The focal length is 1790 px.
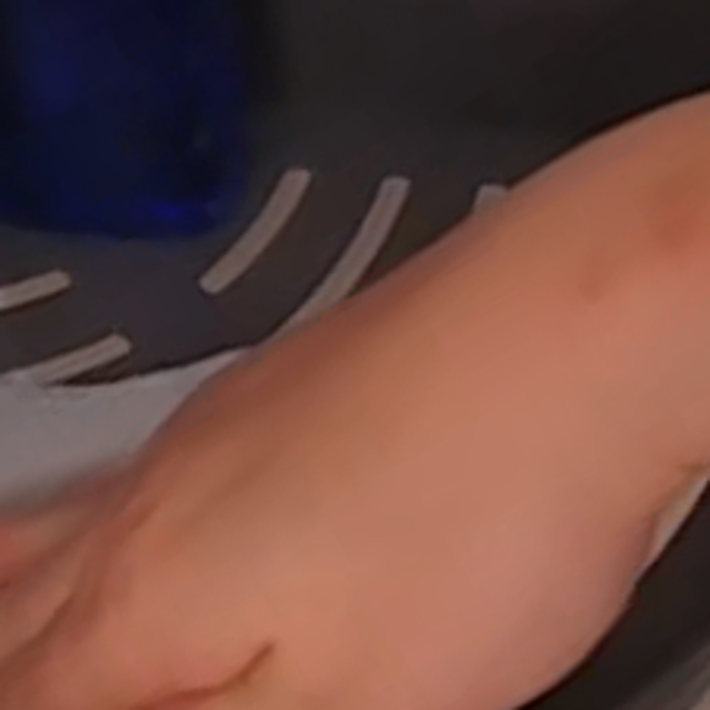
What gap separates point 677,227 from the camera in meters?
0.21

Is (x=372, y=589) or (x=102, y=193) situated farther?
(x=102, y=193)

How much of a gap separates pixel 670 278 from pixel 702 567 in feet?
0.55

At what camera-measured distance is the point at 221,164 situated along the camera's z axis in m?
0.39

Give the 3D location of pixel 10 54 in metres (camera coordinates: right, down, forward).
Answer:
(-0.072, -0.062, 0.375)

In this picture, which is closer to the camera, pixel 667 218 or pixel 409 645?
pixel 667 218

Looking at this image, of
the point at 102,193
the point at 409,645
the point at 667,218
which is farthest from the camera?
the point at 102,193

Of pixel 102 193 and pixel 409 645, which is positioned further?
pixel 102 193

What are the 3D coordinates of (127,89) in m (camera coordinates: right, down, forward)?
(-0.048, -0.056, 0.379)

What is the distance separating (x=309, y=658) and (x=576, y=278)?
6.3 centimetres

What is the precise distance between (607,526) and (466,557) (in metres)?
0.02

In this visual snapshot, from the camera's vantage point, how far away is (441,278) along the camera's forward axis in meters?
0.23

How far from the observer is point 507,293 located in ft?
0.74

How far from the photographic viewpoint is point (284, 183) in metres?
0.40

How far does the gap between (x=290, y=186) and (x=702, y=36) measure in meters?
0.10

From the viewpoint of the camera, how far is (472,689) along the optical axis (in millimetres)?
239

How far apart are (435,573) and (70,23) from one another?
18.4 cm

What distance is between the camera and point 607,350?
22.0 centimetres

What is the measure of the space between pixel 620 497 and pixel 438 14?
20.1cm

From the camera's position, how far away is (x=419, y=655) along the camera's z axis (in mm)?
238

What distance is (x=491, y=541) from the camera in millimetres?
231

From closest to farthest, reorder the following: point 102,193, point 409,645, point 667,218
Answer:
point 667,218, point 409,645, point 102,193

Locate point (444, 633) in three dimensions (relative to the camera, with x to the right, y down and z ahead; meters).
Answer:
(0.012, 0.037, 0.236)
